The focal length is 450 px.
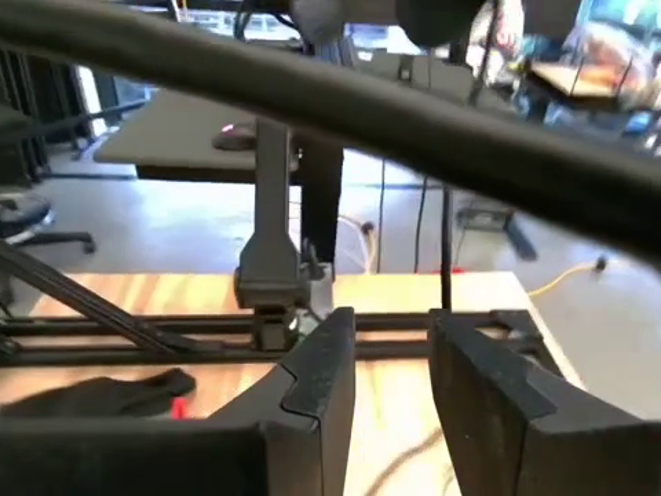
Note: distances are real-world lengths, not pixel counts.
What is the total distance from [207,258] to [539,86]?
1.715 metres

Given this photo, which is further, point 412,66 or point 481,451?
point 412,66

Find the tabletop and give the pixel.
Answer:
[112, 294]

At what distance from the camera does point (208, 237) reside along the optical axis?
217.9cm

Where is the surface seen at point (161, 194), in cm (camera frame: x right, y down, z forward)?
(-92.4, -29.2, 248.3)

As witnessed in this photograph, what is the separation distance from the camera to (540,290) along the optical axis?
200.5 cm

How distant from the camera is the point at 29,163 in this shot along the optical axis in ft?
7.980

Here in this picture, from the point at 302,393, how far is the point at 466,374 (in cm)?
3.1

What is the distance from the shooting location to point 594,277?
210.0 cm

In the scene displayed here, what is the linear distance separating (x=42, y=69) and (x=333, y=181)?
231.0 cm

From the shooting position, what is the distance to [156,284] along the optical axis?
2.364 ft

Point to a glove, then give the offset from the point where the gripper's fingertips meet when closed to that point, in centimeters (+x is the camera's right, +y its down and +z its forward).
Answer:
(95, 397), offset (-26.9, 14.3, 38.0)

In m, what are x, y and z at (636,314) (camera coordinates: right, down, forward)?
(1.362, 0.296, 1.895)

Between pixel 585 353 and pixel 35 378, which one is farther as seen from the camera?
pixel 585 353

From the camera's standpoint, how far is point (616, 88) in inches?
70.00

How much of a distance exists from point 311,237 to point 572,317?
1.506 m

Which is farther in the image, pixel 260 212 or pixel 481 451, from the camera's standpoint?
pixel 260 212

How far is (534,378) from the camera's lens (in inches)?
2.65

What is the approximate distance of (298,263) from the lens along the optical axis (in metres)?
0.521
